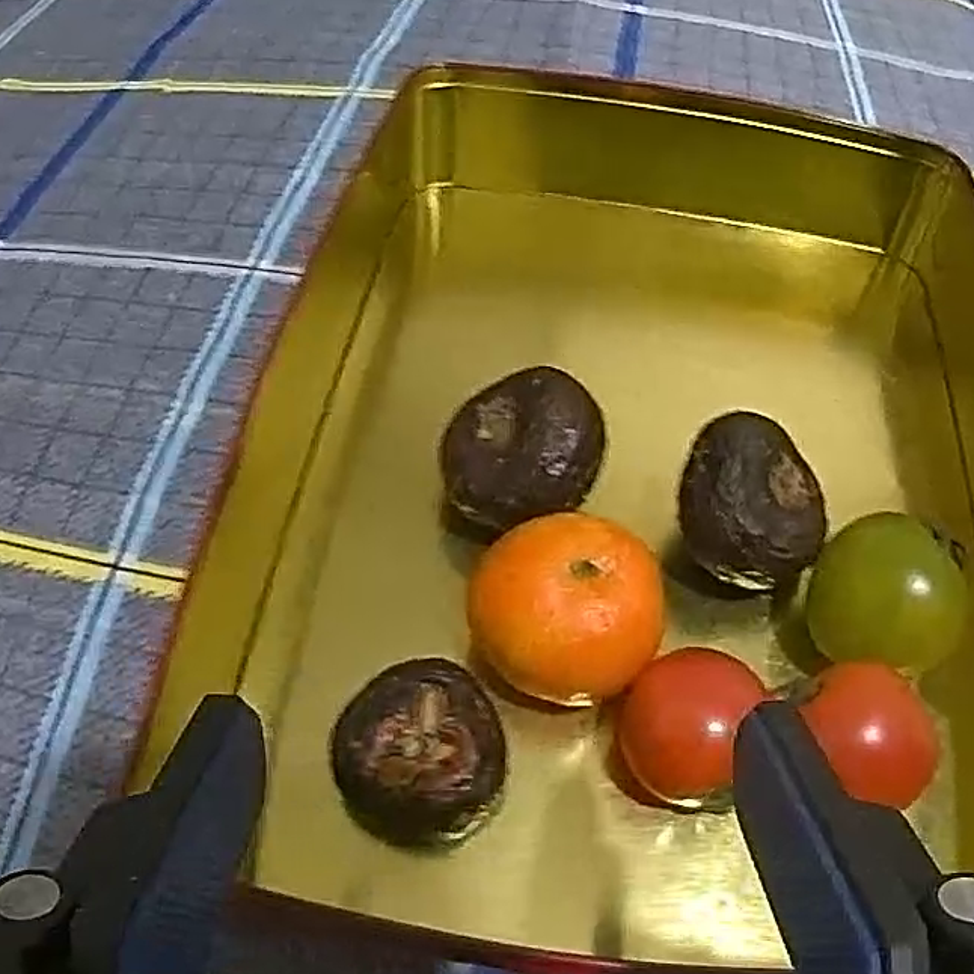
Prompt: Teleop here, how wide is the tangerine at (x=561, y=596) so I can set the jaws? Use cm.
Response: 3.9 cm wide.

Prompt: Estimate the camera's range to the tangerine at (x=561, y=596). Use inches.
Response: It's roughly 6.9 in from the lens.

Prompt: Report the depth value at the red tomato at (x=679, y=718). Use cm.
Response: It's roughly 16.8 cm from the lens.

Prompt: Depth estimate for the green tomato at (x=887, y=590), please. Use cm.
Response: I'd estimate 18.1 cm.

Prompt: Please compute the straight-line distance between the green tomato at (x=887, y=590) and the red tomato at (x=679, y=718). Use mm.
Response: 54 mm or so.

